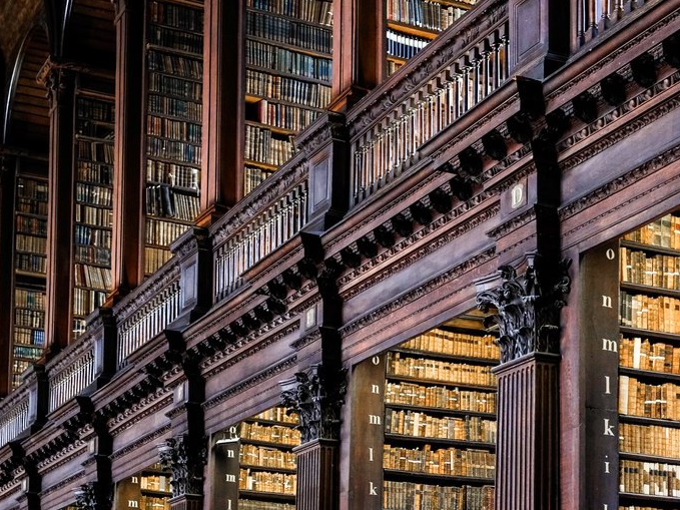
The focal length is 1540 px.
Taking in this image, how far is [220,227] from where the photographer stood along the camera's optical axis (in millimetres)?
10068

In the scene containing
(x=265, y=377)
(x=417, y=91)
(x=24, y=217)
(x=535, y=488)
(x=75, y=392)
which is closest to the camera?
(x=535, y=488)

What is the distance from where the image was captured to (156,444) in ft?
35.8

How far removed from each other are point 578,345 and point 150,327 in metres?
5.67

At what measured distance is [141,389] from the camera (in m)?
11.1

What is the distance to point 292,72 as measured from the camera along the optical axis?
10827 mm

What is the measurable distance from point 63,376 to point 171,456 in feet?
11.5

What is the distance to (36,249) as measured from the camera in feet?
56.5

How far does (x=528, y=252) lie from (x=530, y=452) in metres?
0.81

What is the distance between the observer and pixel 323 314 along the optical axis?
8.25 metres

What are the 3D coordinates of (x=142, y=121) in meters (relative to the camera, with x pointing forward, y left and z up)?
(12.35, 1.59, 1.07)

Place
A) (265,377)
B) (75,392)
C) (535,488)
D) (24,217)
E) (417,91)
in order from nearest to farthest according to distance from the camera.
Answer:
1. (535,488)
2. (417,91)
3. (265,377)
4. (75,392)
5. (24,217)

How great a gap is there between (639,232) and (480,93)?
3.53 ft

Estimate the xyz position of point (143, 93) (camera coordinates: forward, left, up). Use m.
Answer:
(12.33, 1.58, 1.30)

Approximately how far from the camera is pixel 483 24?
22.9 feet

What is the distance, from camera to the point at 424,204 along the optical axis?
23.5 ft

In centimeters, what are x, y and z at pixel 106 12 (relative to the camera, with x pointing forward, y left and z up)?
(1427, 217, 226)

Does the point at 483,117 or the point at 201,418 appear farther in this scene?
the point at 201,418

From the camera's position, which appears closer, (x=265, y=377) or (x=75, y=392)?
(x=265, y=377)

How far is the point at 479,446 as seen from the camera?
8.58 meters

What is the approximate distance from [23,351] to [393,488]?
32.4 ft

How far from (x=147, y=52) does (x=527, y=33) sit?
6.39m

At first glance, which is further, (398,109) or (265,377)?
(265,377)
